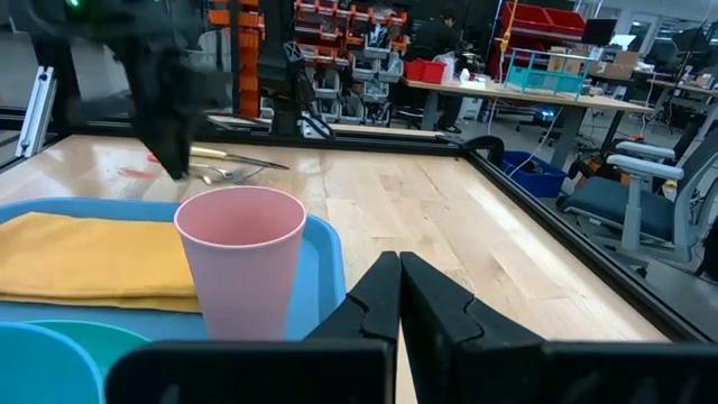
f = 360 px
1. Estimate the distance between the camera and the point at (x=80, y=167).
That's 18.8 in.
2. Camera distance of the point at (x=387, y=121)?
The point at (x=387, y=121) sits about 89.3 in away.
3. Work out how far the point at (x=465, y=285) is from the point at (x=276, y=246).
I get 8.7 in.
